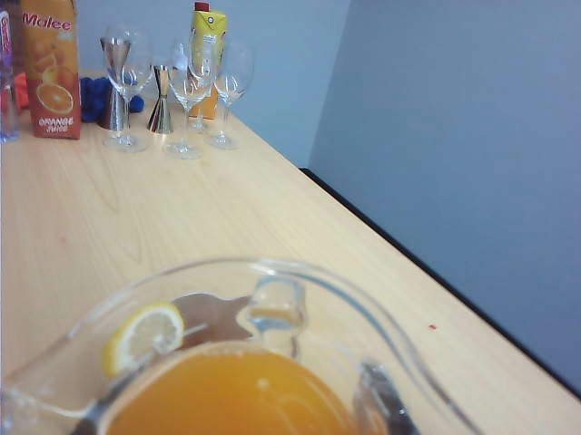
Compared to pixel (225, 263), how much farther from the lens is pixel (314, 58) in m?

approximately 1.53 m

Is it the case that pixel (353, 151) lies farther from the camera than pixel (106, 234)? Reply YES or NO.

YES

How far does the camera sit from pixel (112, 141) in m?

approximately 0.75 m

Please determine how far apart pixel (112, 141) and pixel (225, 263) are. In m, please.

approximately 0.38 m

